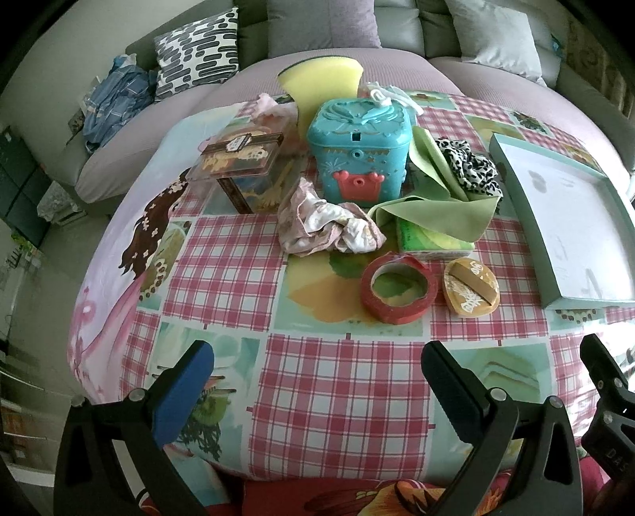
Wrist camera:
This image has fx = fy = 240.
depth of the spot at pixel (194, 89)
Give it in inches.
27.4in
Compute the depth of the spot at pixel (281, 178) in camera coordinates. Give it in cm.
28.2cm
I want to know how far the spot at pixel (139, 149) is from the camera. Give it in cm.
62.5cm
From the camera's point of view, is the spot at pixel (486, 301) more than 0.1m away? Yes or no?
Yes
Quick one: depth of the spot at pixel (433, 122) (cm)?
33.5cm
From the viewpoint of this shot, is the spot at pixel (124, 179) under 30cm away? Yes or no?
No
